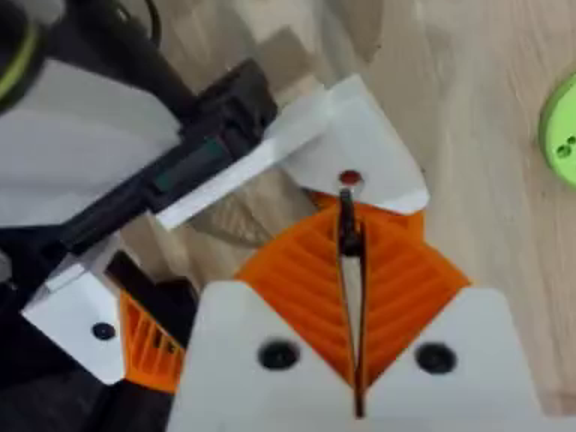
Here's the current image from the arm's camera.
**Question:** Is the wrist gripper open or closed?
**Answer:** Closed or nearly closed

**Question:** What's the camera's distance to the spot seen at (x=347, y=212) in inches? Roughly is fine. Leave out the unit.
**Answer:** 7

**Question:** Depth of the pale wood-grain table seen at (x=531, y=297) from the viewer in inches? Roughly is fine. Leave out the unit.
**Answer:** 17

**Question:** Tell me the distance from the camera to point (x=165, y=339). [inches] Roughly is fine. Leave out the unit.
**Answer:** 10

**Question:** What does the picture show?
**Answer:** A white and orange gripper is held over a pale wood-grain table, with similar white and orange parts and black equipment at the left and a green round object at the right.

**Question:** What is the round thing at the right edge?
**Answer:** It is a lime-green disc-like object with small holes, partly out of view.

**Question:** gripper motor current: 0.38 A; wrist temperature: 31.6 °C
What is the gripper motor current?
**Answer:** 0.38 A

